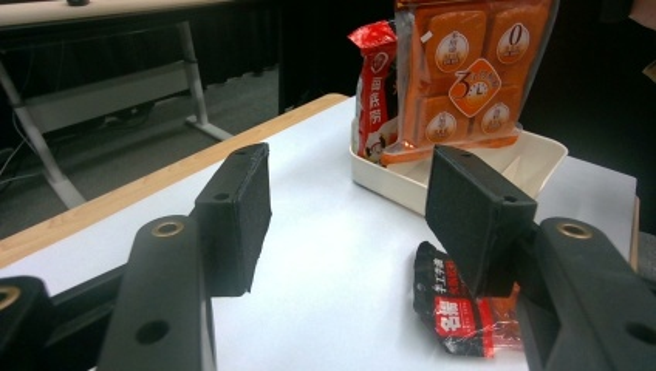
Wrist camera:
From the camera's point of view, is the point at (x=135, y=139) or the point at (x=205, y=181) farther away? The point at (x=135, y=139)
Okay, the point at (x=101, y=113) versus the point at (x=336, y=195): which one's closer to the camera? The point at (x=336, y=195)
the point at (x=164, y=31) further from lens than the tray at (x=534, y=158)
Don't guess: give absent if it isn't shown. Yep
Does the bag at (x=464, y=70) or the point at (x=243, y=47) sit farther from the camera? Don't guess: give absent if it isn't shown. The point at (x=243, y=47)
